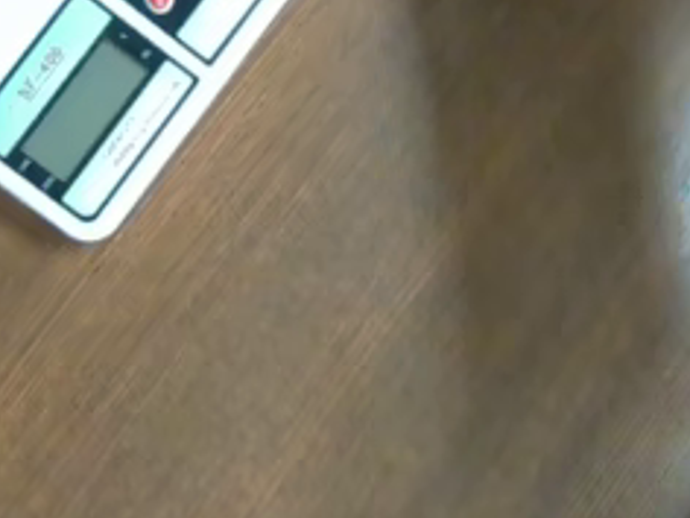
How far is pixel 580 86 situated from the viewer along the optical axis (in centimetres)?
39.8

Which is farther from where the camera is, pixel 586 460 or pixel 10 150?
pixel 586 460

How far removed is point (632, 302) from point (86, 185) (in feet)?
0.70

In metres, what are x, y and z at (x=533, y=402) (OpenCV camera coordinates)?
(0.070, 0.055, 0.374)

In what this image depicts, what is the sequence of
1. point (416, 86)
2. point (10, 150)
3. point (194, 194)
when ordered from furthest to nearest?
point (416, 86) → point (194, 194) → point (10, 150)

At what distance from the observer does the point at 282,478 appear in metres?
0.35

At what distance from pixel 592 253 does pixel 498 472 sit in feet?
0.30

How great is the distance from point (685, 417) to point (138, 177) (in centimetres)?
22.8

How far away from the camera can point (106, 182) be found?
33.7 cm

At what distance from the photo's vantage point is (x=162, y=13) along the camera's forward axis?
0.35 m

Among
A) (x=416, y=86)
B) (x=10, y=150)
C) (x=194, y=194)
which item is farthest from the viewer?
(x=416, y=86)

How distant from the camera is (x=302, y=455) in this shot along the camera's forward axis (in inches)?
13.89

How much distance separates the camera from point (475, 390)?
0.37 meters

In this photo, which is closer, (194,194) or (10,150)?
(10,150)

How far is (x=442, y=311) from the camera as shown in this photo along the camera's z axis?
0.37 meters

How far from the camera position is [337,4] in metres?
0.38

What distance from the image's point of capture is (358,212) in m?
0.37

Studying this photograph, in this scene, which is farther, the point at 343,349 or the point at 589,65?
the point at 589,65

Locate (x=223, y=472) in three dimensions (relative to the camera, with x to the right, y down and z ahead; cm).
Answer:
(-4.5, 7.9, 34.6)

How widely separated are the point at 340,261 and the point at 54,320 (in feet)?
0.36

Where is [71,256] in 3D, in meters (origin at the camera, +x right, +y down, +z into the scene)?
(-0.102, -0.001, 0.346)

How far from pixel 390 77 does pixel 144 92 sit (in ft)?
0.32

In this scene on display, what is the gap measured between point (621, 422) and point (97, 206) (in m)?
0.21
